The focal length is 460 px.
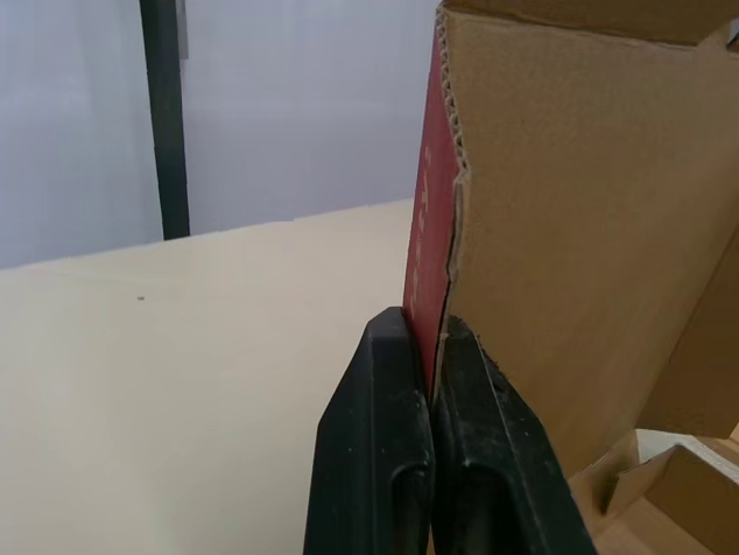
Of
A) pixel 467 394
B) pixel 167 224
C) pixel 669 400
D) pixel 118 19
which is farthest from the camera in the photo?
pixel 167 224

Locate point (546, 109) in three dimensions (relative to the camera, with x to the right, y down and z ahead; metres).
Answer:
(0.040, -0.038, 0.102)

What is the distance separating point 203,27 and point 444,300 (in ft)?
2.074

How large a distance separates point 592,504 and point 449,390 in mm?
245

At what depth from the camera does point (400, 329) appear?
78 mm

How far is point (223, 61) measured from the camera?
0.600m

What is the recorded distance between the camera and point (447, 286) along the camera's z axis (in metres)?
0.064

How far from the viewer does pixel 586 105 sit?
4.37 inches

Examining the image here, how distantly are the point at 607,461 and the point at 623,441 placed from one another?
15 mm

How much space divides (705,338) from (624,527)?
0.372ft

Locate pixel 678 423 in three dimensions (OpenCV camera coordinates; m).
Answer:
(0.173, 0.082, 0.253)

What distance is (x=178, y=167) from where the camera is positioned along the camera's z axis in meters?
0.610

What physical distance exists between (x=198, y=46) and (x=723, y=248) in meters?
0.593

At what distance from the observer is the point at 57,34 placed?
18.87 inches

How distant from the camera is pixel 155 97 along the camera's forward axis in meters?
0.557

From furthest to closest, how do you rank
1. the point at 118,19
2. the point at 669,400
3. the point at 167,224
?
the point at 167,224 > the point at 118,19 > the point at 669,400

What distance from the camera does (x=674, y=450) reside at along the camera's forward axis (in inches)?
10.13

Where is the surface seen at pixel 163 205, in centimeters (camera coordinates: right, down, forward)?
(-27.9, -9.7, 62.1)

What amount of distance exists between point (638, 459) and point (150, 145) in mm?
606

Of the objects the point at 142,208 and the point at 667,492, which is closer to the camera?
the point at 667,492

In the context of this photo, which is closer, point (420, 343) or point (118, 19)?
point (420, 343)

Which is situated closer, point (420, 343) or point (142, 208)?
point (420, 343)

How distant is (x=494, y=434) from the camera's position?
0.060 meters
